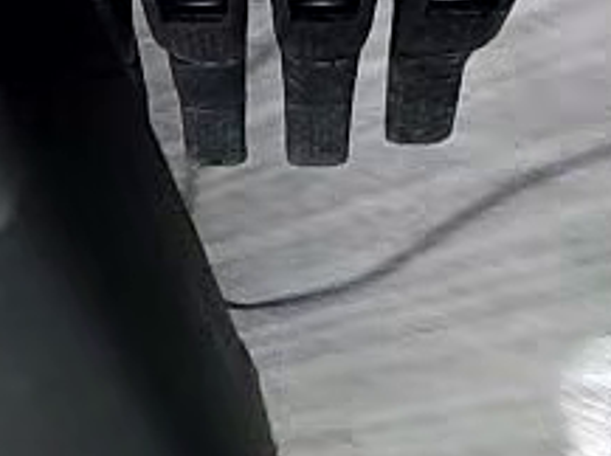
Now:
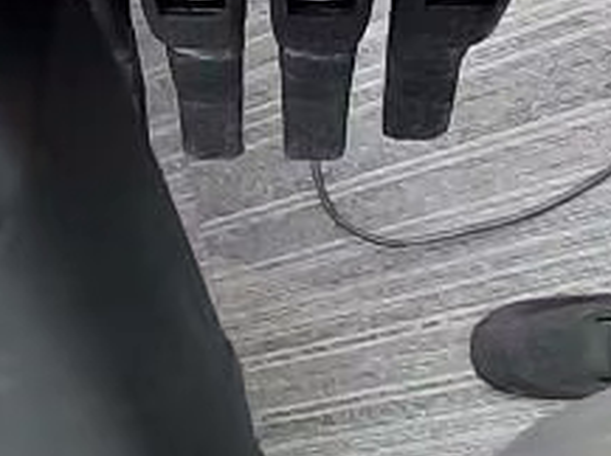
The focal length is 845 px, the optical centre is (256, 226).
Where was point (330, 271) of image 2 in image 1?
hidden
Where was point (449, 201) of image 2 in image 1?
[283, 268]
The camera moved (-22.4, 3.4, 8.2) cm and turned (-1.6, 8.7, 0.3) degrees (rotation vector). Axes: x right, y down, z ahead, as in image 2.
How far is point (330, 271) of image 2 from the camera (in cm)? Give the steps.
In image 1: hidden, so can't triangulate
Estimated depth: about 65.0 cm
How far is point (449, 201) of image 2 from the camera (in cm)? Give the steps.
In image 1: (283, 268)
Lens distortion: small
Without the rotation = (283, 268) rotated by (1.6, -8.7, -0.3) degrees = (154, 245)
Shift in x = 154 - 449 = -295 px
Pixels from centre = 154 - 256 = -102 px
Depth = (focal length * move right - pixels from centre * move ahead) / shift = (845 * (-22.4) - (-102) * 8.2) / (-295) = (-18928 - (-836.4)) / (-295) = -18091.6 / (-295) = 61.3 cm
